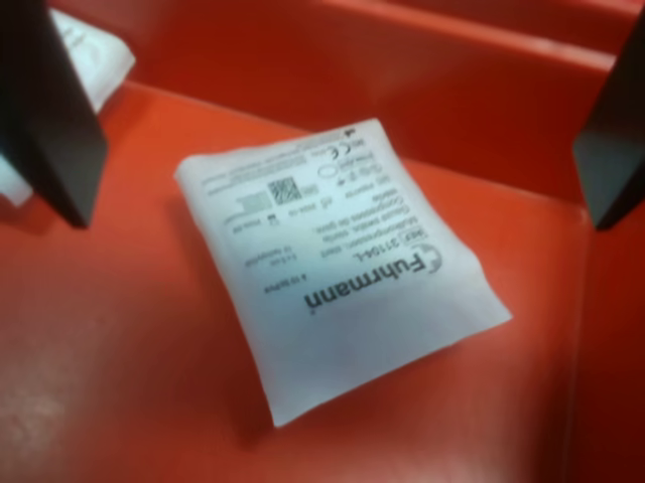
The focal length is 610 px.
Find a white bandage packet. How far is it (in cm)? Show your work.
Position in the image: (350, 281)
Edges: (231, 293), (427, 202)
Apparent size = √((427 − 231)² + (293 − 202)²) = 216 px
True size ≈ 6.5 cm
Distance from the camera = focal length × true size / apparent size = 610 × 6.5 / 216 = 18.4 cm
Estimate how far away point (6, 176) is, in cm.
18.9
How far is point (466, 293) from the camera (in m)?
0.170
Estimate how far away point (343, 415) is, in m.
0.177
